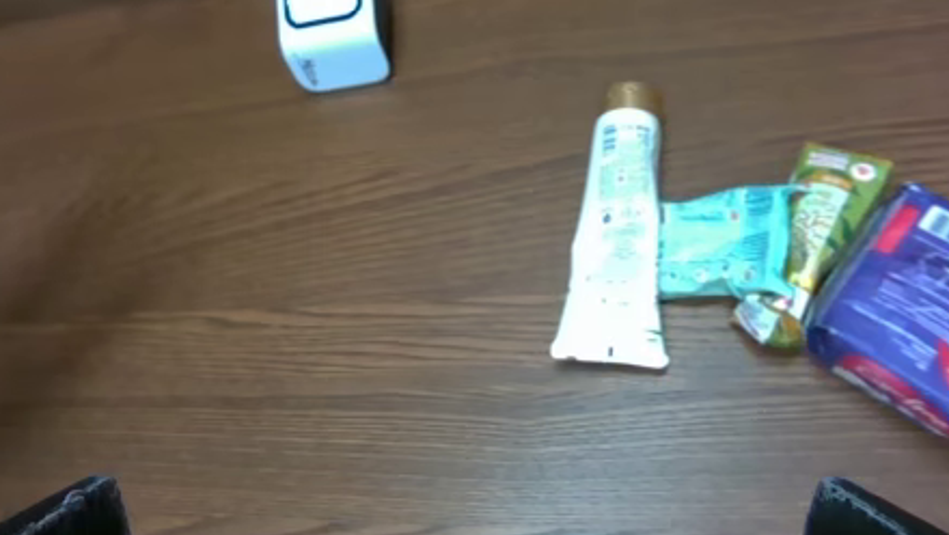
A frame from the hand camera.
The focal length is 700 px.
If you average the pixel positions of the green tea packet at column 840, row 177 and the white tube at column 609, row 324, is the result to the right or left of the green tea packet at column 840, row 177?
left
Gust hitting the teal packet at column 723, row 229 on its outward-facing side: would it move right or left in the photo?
left
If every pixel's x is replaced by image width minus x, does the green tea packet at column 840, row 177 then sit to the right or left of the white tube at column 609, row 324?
left
